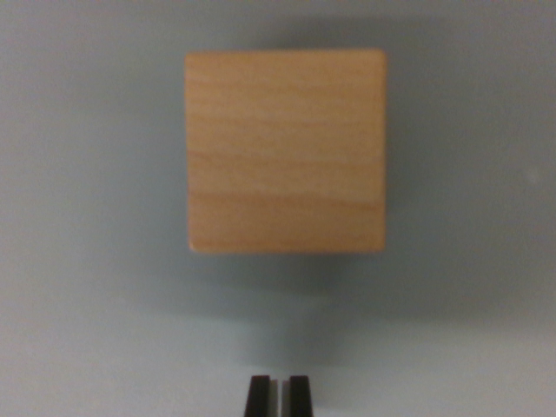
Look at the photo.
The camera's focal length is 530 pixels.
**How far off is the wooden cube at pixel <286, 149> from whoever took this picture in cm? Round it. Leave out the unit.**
12

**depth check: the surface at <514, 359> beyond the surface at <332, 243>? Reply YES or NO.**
YES

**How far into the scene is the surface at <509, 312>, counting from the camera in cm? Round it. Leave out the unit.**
16

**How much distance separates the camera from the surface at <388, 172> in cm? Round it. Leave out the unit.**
16

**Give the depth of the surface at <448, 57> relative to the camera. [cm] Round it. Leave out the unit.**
16

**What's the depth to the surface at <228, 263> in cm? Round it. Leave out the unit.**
16

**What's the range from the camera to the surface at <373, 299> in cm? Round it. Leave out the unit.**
16

